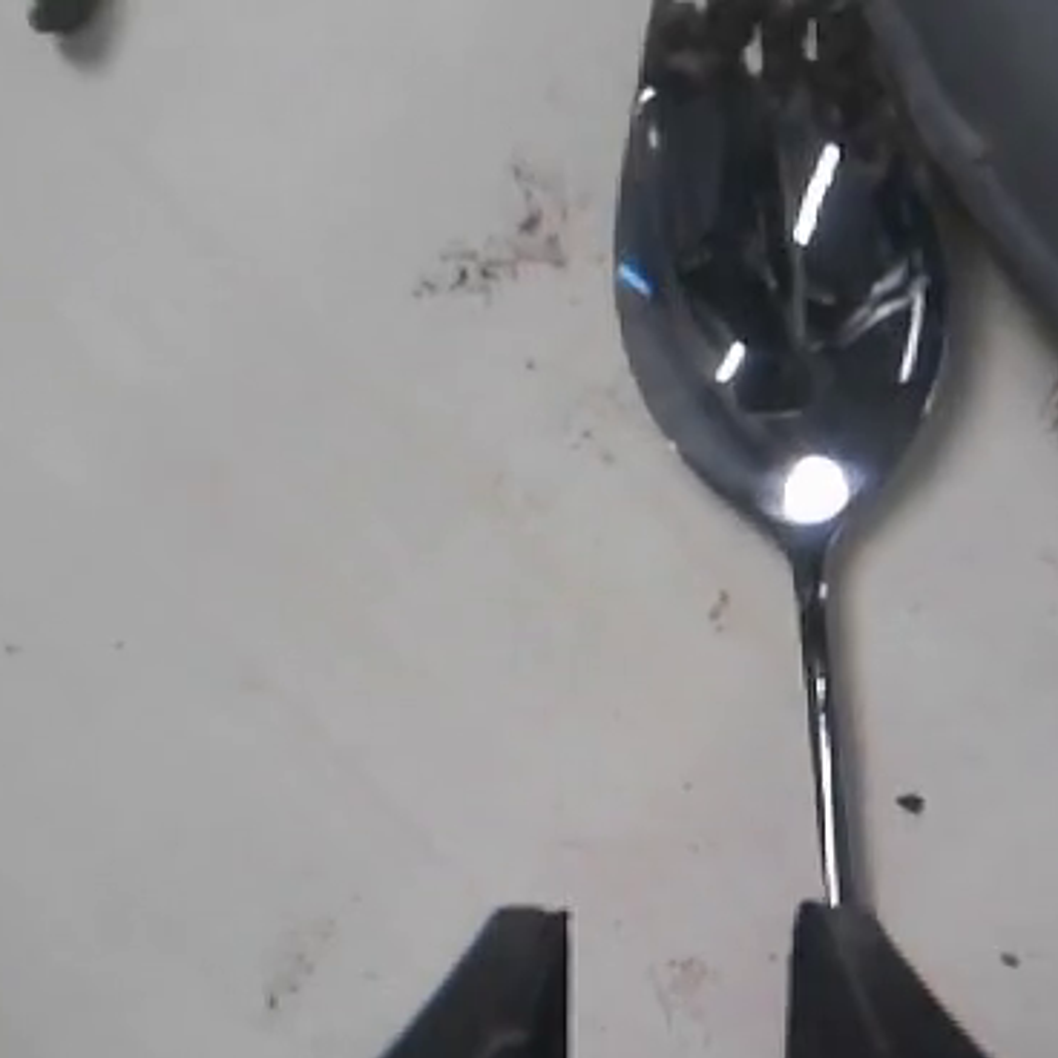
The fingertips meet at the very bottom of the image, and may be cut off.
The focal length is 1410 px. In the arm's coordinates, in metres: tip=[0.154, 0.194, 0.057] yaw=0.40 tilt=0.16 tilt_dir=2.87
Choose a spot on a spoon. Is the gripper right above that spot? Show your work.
Spoon: at (786, 274)
Spot straight below the gripper: (742, 747)
Error right in the image: about 0.003 m
Error up in the image: about 0.059 m
Image right, in the arm's axes = (cos(yaw), sin(yaw)) = (cos(0.40), sin(0.40)) = (0.921, 0.389)
Image up, in the arm's axes = (-sin(yaw), cos(yaw)) = (-0.389, 0.921)
Move = error right * image right + error up * image up = 0.003 * (0.921, 0.389) + 0.059 * (-0.389, 0.921) = (-0.020, 0.056) m
Goal = tip + move = (0.154, 0.194) + (-0.020, 0.056) = (0.134, 0.250) m
Distance to move = sqrt((-0.020)^2 + 0.056^2) = 0.059 m
Lined up (within 0.02 m)? 0.059 >= 0.02, so no
